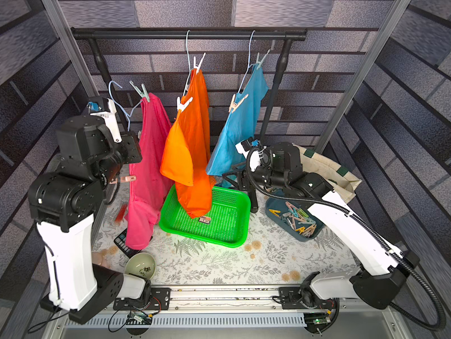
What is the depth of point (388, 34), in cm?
76.6
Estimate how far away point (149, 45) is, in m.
0.822
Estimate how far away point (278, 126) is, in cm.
114.2
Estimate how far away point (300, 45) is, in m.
0.834
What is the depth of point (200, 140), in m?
0.823
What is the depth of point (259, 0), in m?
0.731
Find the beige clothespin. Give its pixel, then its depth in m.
(234, 105), 0.603 m
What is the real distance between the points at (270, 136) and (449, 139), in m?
0.710
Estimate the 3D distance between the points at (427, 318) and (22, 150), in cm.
133.9
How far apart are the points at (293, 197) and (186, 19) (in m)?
0.740
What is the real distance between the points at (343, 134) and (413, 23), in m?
0.466
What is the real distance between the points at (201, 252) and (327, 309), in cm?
49.4
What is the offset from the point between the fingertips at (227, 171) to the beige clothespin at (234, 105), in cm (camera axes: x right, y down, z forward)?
1.5, -19.6, -6.7
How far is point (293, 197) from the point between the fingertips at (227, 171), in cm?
23.4
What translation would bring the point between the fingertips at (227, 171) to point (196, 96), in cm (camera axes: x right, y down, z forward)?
-10.5, -26.9, 6.3
